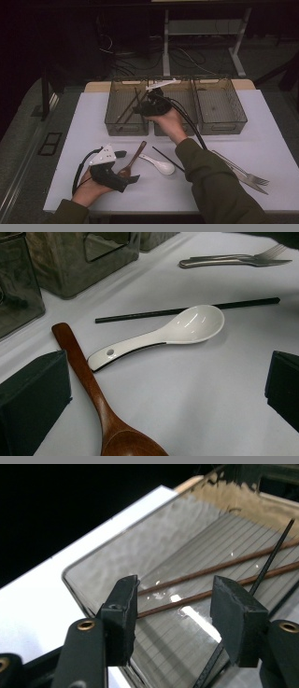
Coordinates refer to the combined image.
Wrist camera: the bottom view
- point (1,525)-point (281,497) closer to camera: point (281,497)
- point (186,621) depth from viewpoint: 21.2 cm
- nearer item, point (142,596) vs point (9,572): point (142,596)
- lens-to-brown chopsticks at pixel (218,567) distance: 24.0 cm
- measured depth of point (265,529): 26.3 cm
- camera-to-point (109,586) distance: 23.8 cm
